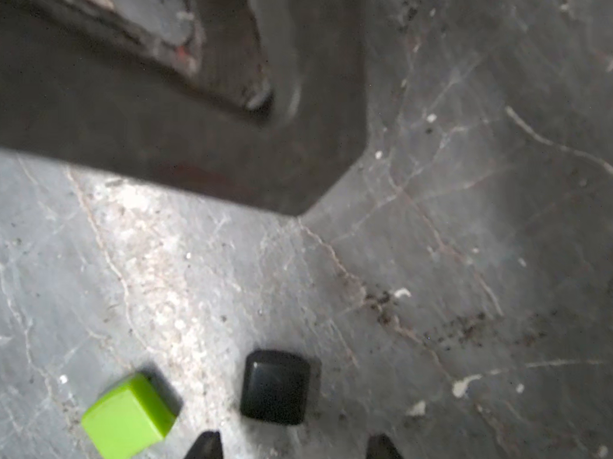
Suppose an object were set at the exact midpoint of the green cap located at column 128, row 420 and the black cap located at column 277, row 387. Would it show up left of the green cap located at column 128, row 420 in the image? No
To shift a zoomed-in viewing window from the green cap located at column 128, row 420 over to the black cap located at column 277, row 387, would the window move left or right? Right
